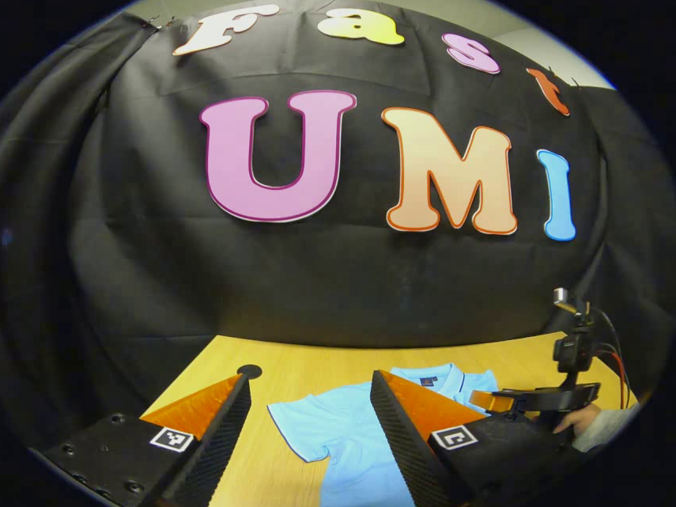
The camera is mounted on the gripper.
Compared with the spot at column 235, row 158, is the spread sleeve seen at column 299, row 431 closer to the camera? yes
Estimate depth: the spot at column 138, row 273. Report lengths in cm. 45.5
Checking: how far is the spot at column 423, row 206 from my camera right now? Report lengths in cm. 47.0
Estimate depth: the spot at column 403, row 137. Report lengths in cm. 44.3
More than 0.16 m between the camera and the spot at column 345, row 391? yes
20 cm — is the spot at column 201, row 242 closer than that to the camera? no
